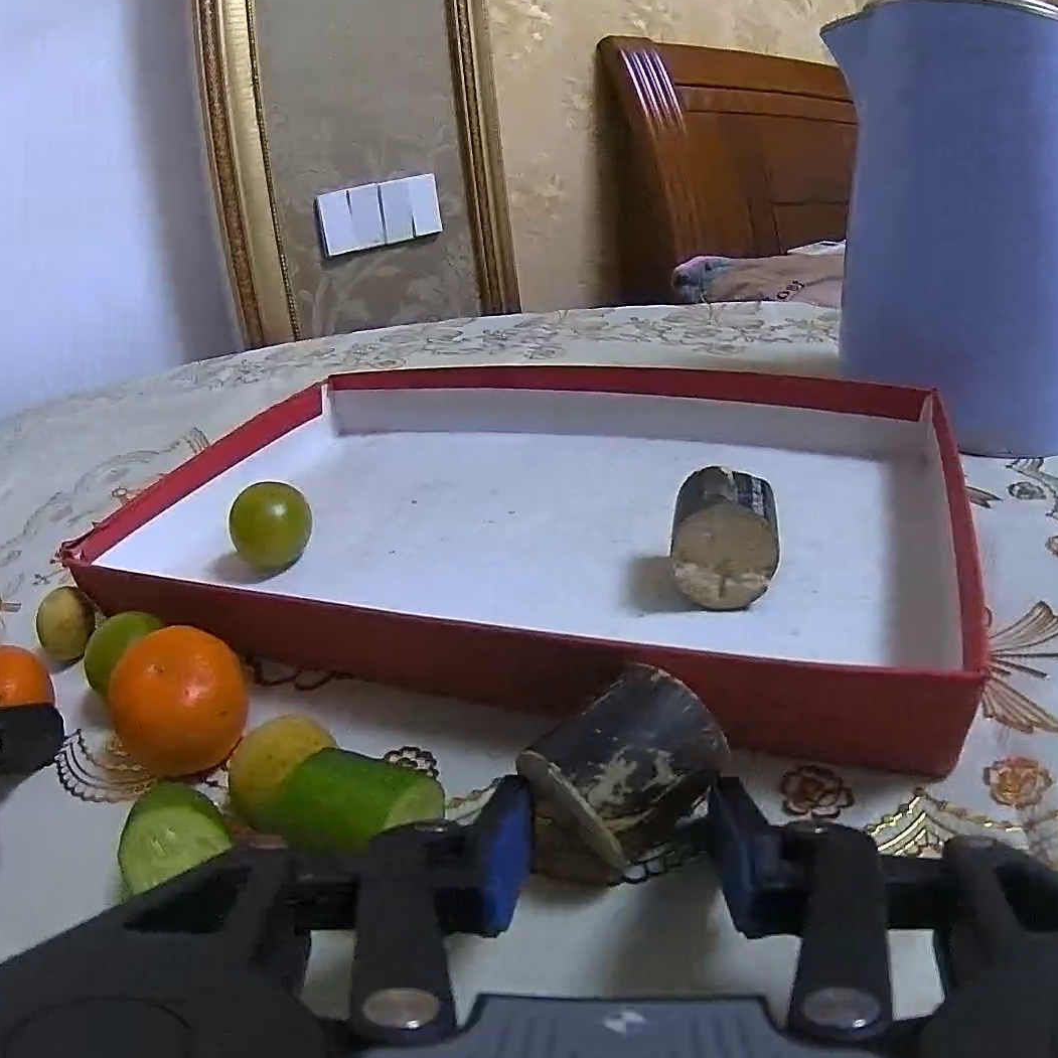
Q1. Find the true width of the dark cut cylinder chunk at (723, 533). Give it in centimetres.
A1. Approximately 3.2 centimetres

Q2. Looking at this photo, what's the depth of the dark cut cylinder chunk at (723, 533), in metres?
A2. Approximately 0.221 metres

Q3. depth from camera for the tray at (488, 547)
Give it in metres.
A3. Approximately 0.278 metres

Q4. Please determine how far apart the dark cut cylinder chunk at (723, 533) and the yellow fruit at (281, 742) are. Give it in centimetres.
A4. Approximately 13.7 centimetres

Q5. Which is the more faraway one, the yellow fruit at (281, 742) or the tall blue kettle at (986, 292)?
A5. The tall blue kettle

